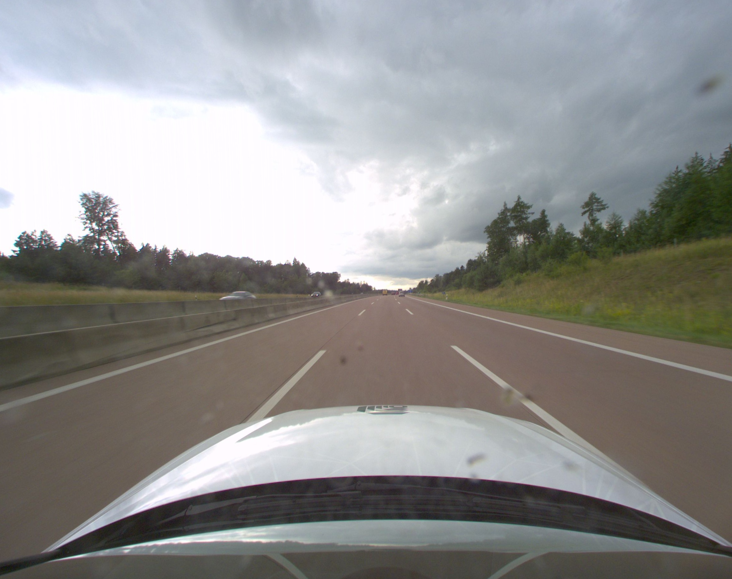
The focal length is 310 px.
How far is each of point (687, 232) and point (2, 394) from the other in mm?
39094

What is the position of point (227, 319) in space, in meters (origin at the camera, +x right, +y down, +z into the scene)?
(-5.65, 1.20, 12.84)

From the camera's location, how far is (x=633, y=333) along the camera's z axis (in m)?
10.0

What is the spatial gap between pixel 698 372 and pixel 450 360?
4.38 m

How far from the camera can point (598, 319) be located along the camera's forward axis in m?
15.2

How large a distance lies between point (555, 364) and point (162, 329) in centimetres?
1018

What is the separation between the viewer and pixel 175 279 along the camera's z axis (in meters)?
74.6

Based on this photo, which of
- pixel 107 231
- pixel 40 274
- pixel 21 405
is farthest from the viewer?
pixel 107 231

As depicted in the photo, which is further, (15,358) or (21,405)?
(15,358)

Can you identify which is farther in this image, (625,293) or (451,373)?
(625,293)

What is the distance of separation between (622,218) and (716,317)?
96.6 ft

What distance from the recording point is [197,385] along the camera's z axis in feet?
17.3

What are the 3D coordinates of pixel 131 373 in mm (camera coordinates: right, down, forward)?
(-4538, 1603, 6185)

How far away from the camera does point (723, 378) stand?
16.1 ft

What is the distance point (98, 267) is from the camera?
58818 millimetres

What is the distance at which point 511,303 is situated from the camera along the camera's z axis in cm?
2774

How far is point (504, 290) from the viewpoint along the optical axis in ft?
119

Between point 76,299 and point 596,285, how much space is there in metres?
46.6

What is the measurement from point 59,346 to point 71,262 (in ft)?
208

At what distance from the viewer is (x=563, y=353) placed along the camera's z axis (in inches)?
277

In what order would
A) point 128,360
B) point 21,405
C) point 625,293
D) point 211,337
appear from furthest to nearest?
point 625,293 > point 211,337 > point 128,360 > point 21,405

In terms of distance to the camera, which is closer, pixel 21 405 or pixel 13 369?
pixel 21 405

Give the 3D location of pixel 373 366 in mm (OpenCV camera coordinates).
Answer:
(160, 1532, 6188)
